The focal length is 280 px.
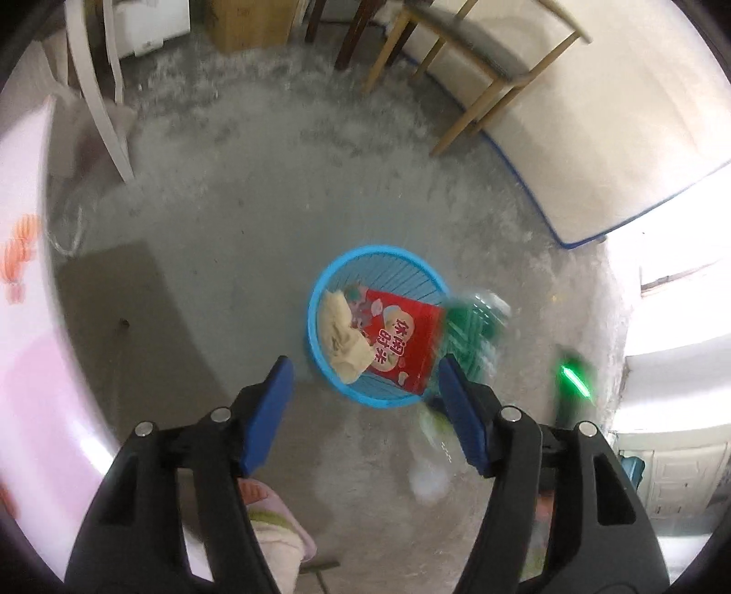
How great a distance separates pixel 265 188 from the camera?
0.632 m

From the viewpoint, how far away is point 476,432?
0.255 feet

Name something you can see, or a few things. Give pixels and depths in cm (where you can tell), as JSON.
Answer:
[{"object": "crumpled beige wrapper", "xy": [341, 338]}, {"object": "grey concrete floor", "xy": [238, 201], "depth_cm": 59.9}, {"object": "blue basket", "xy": [377, 326], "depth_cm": 49.5}, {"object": "red snack bag", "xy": [402, 341], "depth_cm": 45.7}]

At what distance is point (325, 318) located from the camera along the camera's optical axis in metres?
0.447

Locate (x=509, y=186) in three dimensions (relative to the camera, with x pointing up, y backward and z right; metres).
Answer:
(0.438, -1.014, 0.593)

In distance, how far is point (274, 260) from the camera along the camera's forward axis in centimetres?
60.0

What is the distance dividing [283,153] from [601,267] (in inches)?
68.51

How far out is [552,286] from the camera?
3.150 ft

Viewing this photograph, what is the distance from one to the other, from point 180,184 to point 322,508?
0.846 metres

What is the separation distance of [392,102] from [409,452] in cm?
114.4

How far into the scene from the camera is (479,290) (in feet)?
2.606

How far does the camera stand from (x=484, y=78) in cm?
86.9

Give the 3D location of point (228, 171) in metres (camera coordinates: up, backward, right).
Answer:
(0.304, -0.607, -0.354)

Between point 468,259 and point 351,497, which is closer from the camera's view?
point 351,497

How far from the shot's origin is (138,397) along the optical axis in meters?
0.415

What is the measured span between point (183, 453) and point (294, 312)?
533mm

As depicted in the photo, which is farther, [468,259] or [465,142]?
[465,142]
